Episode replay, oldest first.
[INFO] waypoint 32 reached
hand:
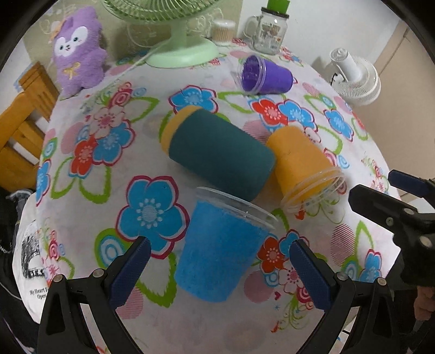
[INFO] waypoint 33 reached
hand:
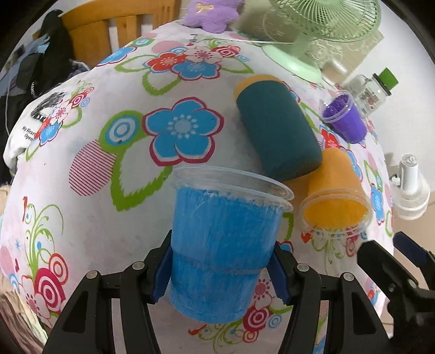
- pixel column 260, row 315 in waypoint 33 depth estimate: 123 mm.
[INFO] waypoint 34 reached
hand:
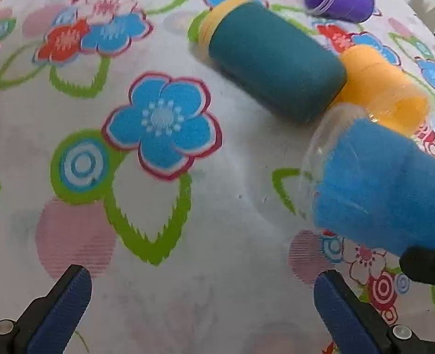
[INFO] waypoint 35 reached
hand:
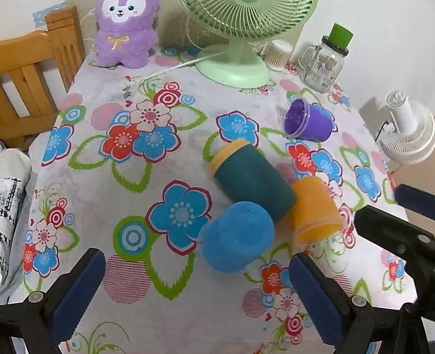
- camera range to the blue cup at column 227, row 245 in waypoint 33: 71 mm.
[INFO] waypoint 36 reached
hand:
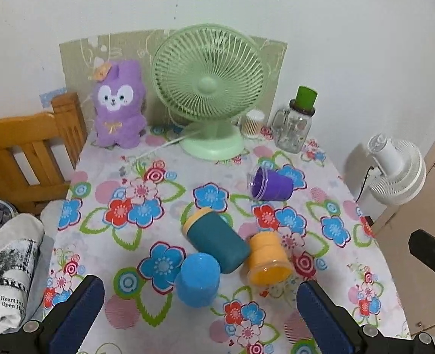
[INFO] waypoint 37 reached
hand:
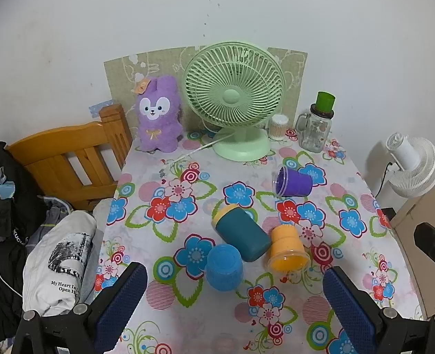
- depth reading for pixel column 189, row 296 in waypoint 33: 72 mm.
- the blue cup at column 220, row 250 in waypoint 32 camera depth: 110 mm.
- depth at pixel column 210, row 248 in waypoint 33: 71 mm.
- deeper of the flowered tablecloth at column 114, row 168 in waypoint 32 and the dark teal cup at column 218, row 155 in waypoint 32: The flowered tablecloth.
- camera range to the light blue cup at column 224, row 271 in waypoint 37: 295 mm.
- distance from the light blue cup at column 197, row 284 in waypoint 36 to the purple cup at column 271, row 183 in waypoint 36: 259 mm.
